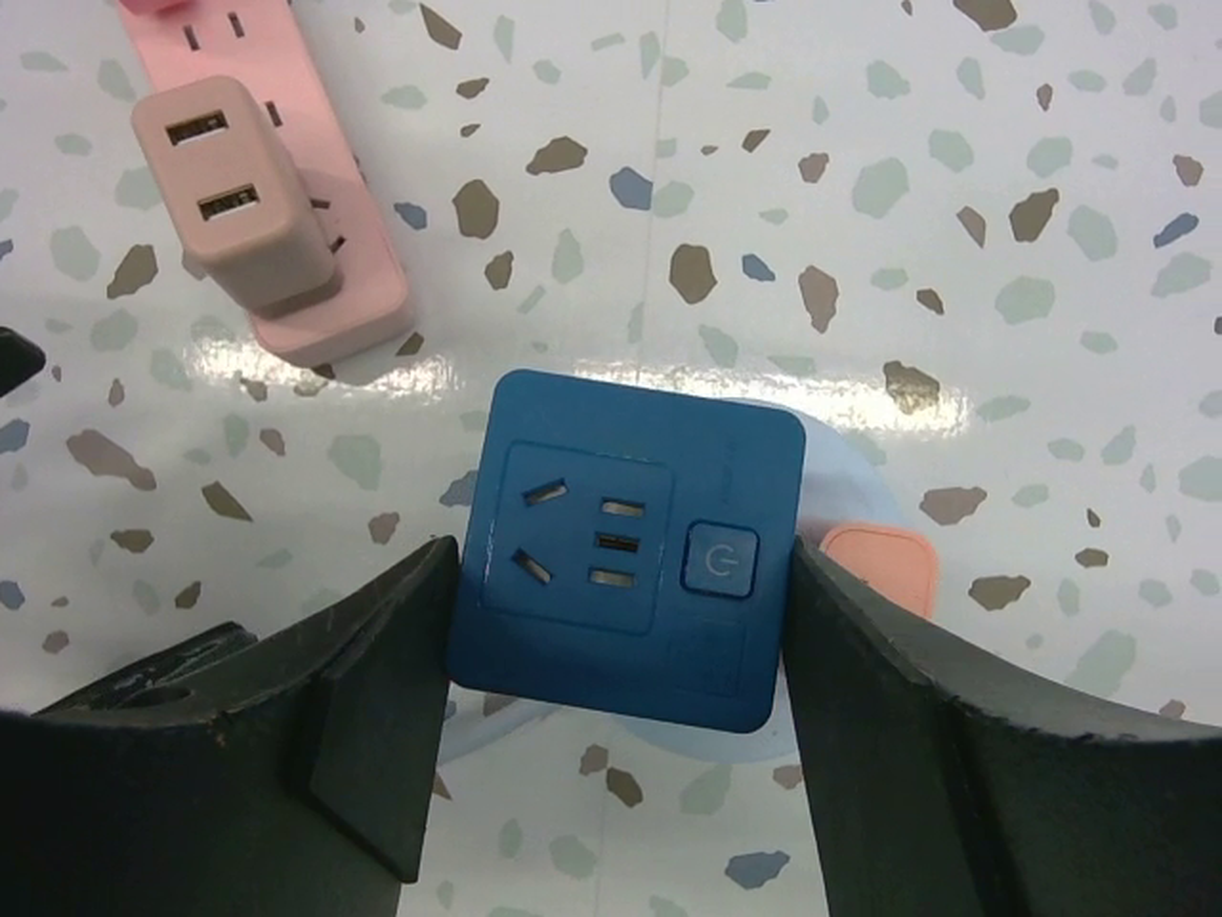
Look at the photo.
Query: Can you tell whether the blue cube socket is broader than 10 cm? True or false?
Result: False
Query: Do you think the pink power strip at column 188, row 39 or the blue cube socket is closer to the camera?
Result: The blue cube socket
